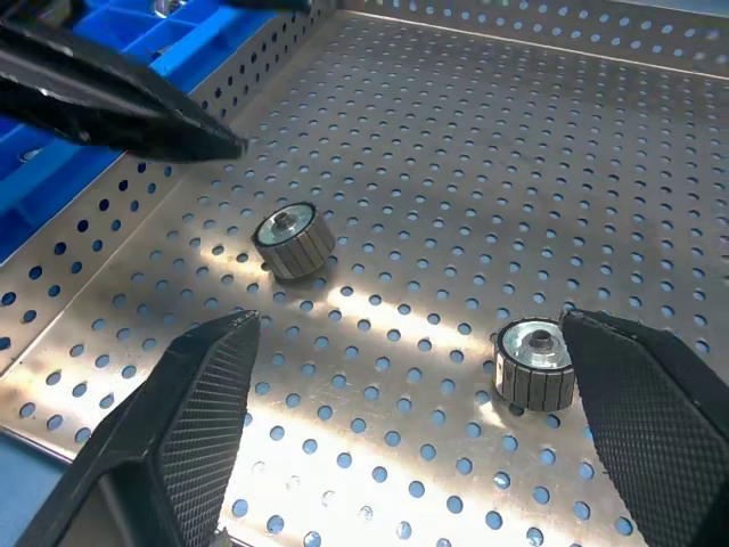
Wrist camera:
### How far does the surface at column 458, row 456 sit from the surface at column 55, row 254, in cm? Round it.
approx. 21 centimetres

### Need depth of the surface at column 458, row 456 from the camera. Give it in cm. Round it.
approx. 19 centimetres

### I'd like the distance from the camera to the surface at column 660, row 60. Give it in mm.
approx. 366 millimetres

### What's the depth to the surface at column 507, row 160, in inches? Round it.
approx. 12 inches

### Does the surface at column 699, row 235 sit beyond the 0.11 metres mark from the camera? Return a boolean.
true

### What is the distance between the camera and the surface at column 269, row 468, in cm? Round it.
approx. 19 centimetres

